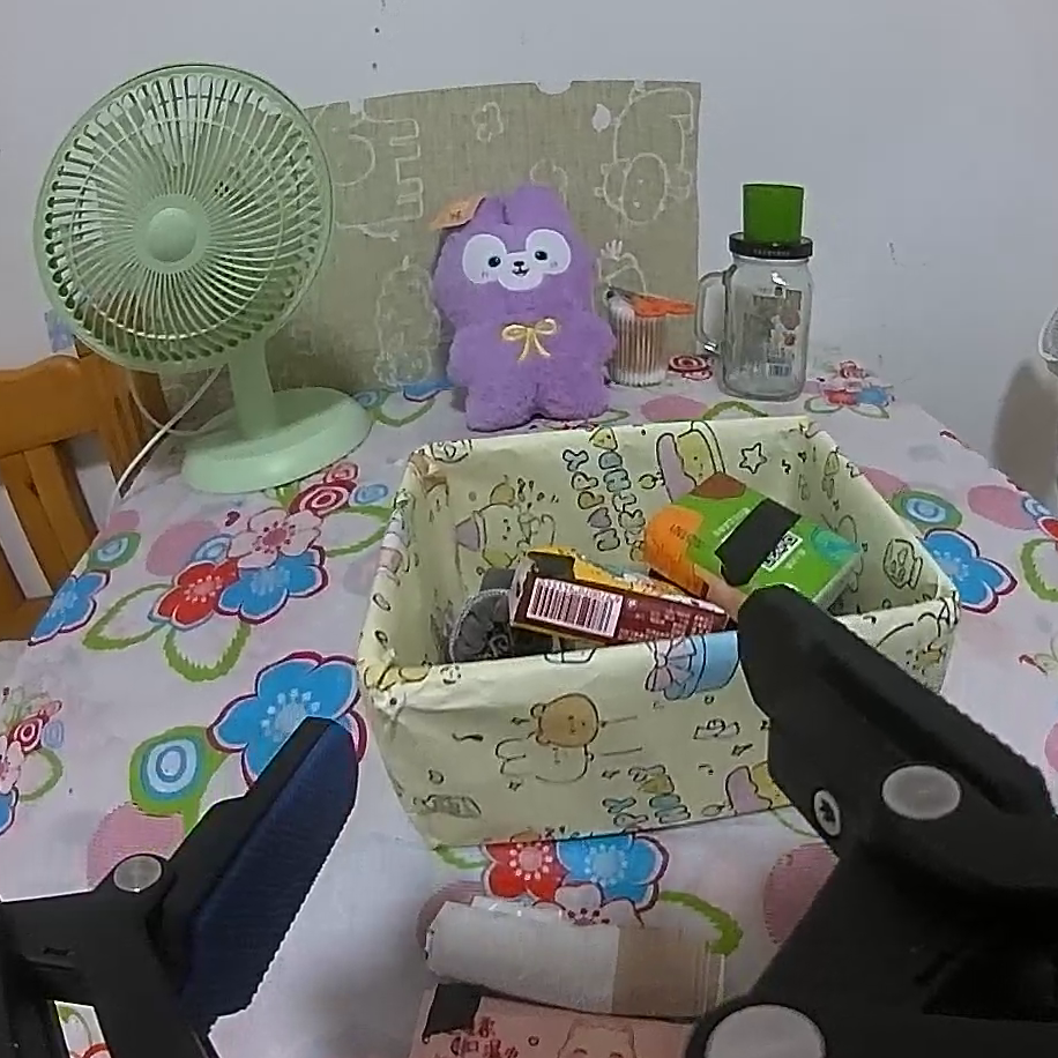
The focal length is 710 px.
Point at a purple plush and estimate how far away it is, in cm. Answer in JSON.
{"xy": [514, 278], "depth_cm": 54.5}
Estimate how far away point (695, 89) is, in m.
0.583
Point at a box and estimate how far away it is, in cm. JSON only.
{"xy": [656, 731], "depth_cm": 21.5}
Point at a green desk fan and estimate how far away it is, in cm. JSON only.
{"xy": [187, 200], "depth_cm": 34.1}
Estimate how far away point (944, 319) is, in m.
0.771
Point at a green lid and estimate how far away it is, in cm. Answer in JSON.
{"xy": [772, 206], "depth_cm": 53.1}
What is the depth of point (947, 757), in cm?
6.3
